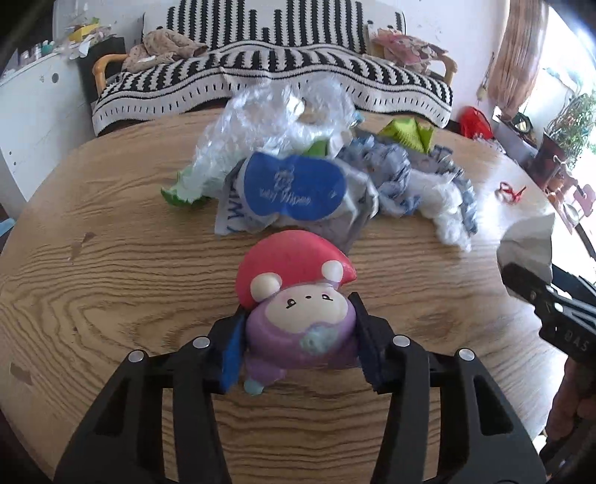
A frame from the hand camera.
Find the depth of the point at (125, 279).
A) 30.2 cm
B) 13.9 cm

B

The point at (295, 124) is how far from the camera?
A) 18.0 cm
B) 12.0 cm
C) 7.9 cm

A

How much is the distance from the point at (125, 279) to the point at (238, 318)?
A) 19.4 cm
B) 11.6 cm

B

